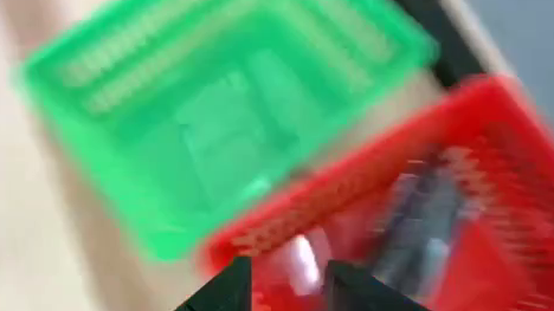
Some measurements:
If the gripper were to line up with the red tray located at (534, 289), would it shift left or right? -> right
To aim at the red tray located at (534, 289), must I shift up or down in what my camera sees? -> down
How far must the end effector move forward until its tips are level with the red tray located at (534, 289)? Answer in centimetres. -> about 6.8 cm
